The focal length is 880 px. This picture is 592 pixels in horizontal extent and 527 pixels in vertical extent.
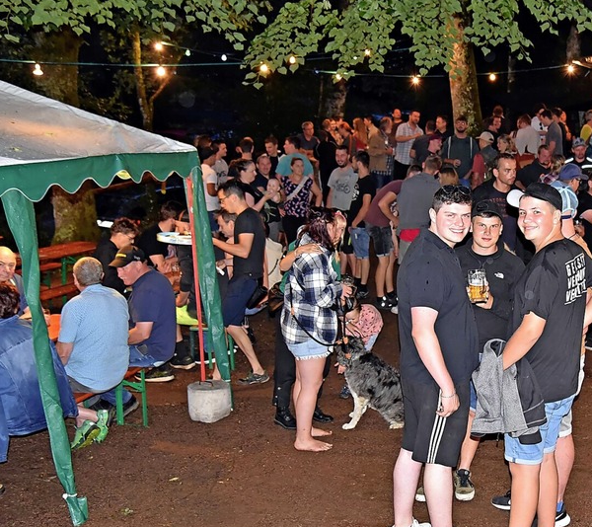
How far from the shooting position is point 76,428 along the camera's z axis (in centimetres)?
672

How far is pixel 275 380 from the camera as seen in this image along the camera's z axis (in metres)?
6.87

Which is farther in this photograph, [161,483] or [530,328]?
[161,483]

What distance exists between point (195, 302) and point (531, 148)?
31.4 ft

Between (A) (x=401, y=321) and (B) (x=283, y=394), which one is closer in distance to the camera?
(A) (x=401, y=321)

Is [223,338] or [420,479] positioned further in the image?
[223,338]

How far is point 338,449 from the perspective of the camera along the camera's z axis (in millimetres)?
6459

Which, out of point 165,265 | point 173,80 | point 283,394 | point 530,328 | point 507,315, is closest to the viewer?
point 530,328

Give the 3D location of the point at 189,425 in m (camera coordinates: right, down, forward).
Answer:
(-0.85, 1.30, 7.02)

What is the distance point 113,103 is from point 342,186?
367 inches

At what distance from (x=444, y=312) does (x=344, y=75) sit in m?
5.47

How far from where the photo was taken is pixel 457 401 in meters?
4.37

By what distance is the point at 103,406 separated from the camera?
7.06m

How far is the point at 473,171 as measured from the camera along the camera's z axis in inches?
520

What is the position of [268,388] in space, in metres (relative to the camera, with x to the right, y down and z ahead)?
(-0.24, 1.12, 7.88)

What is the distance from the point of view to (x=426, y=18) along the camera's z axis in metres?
9.03

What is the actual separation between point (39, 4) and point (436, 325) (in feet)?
18.8

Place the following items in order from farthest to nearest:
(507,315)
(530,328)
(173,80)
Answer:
(173,80) > (507,315) > (530,328)

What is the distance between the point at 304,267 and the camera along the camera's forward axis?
19.6 feet

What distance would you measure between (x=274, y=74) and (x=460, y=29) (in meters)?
12.0

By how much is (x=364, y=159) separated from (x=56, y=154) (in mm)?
5682

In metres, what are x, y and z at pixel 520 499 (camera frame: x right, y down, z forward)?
(1.15, 1.21, 4.49)

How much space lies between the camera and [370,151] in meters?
15.2
